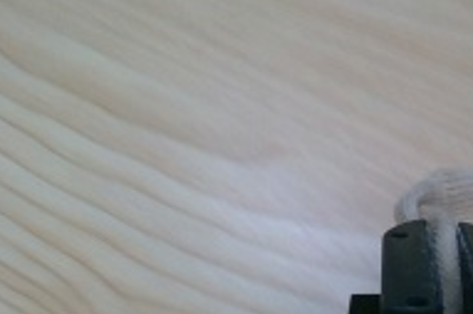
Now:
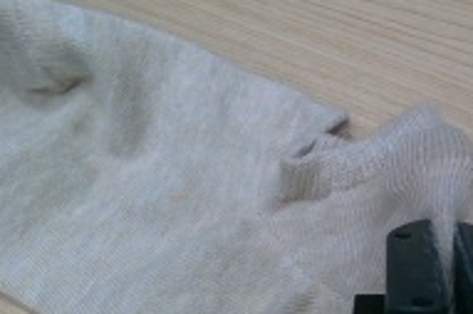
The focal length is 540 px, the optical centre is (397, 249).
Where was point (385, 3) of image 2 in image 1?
[363, 55]
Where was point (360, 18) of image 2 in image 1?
[339, 68]
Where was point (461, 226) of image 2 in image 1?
on the gripper
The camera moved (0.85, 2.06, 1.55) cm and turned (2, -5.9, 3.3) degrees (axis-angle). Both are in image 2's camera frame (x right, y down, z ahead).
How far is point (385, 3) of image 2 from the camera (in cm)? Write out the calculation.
Same point in image 1: (363, 55)
Lens distortion: small
With the camera's turn undone = (363, 55) rotated by (-2, 5.9, -3.3) degrees = (408, 77)
Parallax in y = 77 − 3 = 74 px
Pixels from centre = 77 − 249 = -172 px
Depth = (focal length × move down − pixels from centre × move ahead) ÷ parallax = (540 × 2.06 − (-172) × 1.55) ÷ 74 = (1112.4 − (-266.6)) ÷ 74 = 1379 ÷ 74 = 18.6 cm
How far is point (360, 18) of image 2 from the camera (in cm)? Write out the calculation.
Same point in image 1: (339, 68)
Lens distortion: small
With the camera's turn undone = (339, 68) rotated by (-2, 5.9, -3.3) degrees = (386, 92)
Parallax in y = 92 − 18 = 74 px
Pixels from centre = 92 − 249 = -157 px
Depth = (focal length × move down − pixels from centre × move ahead) ÷ parallax = (540 × 2.06 − (-157) × 1.55) ÷ 74 = (1112.4 − (-243.35)) ÷ 74 = 1355.75 ÷ 74 = 18.3 cm
